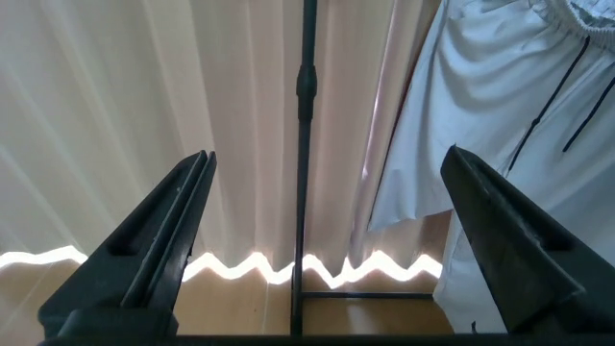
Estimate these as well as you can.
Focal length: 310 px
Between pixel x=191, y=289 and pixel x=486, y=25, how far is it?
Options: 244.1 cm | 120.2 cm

120.2 cm

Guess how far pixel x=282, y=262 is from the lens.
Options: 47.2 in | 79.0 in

47.2 in

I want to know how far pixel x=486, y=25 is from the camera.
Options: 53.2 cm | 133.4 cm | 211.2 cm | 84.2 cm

53.2 cm

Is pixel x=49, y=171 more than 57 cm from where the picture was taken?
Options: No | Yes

Yes

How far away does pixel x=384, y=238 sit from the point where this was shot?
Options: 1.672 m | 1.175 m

1.175 m

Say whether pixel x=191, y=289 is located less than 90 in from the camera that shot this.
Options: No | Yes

Yes

